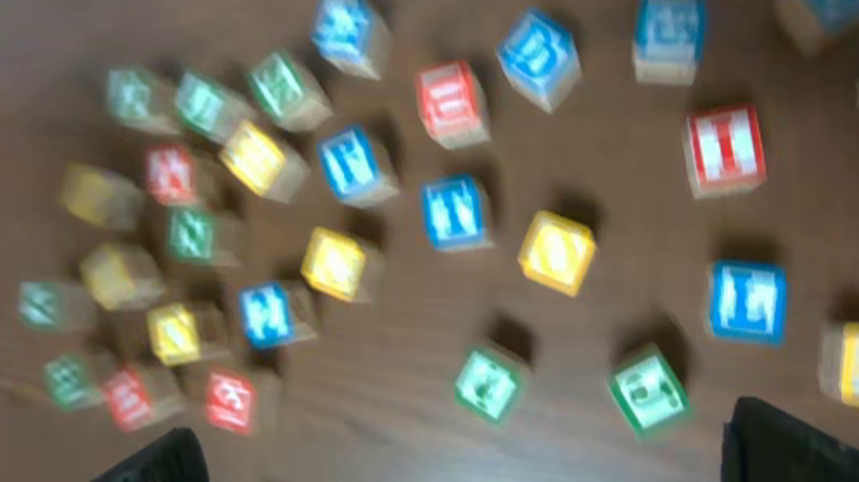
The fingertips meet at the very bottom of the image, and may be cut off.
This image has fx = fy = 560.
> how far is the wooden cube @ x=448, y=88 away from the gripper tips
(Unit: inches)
around 9.8 in
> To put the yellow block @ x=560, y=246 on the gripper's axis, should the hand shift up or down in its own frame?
down
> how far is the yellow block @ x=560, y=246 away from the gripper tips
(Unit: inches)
around 8.0 in
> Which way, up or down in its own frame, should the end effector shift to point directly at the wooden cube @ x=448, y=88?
up
